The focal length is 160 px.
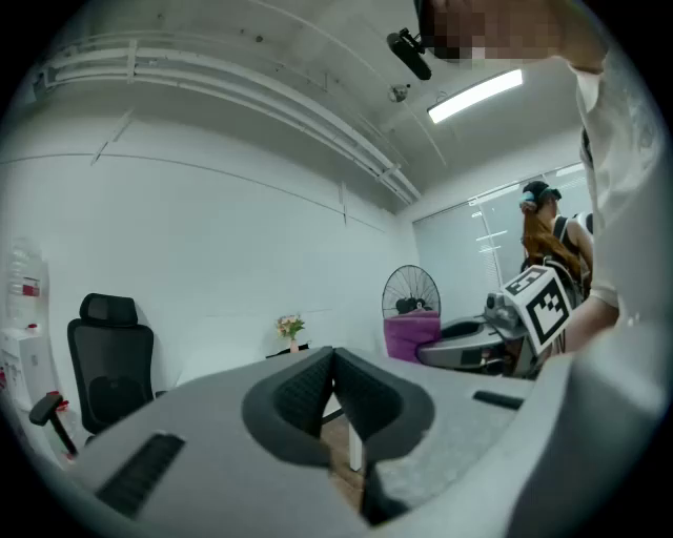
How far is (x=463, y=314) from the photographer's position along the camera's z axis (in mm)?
1798

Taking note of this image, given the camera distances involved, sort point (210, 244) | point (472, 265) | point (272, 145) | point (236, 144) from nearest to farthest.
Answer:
point (210, 244) → point (236, 144) → point (272, 145) → point (472, 265)

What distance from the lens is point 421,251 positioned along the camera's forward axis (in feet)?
7.751

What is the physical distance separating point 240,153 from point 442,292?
2.938 metres

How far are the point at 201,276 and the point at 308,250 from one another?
870mm

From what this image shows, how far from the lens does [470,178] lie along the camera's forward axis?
179.1 cm

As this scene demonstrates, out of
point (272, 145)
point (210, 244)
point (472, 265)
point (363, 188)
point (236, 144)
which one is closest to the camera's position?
point (210, 244)

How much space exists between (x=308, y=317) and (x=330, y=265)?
21.63 inches

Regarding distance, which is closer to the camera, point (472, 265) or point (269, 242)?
point (269, 242)

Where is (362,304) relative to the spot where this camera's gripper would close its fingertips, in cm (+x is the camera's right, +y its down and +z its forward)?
(27.6, 33.6, 161.5)

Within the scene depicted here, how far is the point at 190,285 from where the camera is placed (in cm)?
77.9

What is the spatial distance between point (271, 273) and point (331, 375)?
1165 millimetres

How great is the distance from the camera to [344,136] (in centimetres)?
140.1

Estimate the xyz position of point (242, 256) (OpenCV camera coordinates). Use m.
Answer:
(-0.672, -0.088, 1.034)

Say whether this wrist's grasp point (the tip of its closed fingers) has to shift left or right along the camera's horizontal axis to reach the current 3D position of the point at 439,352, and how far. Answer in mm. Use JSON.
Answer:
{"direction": "right", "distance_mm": 102}

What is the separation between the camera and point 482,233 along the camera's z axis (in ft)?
5.561

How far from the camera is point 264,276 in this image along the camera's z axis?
1.113 metres

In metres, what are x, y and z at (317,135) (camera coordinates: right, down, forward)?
(-0.197, -1.350, 1.306)

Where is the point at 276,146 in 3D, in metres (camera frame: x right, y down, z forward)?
(-0.653, -1.326, 1.398)

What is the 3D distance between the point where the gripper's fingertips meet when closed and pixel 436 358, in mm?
116

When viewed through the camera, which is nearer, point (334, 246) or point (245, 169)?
point (245, 169)

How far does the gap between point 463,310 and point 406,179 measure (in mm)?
2010

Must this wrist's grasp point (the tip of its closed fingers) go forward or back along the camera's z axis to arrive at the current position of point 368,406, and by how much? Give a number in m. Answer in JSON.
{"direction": "back", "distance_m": 0.046}

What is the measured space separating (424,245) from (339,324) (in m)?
1.861

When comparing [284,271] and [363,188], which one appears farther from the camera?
[363,188]

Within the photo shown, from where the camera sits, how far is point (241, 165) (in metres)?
1.124

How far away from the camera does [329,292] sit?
57.88 inches
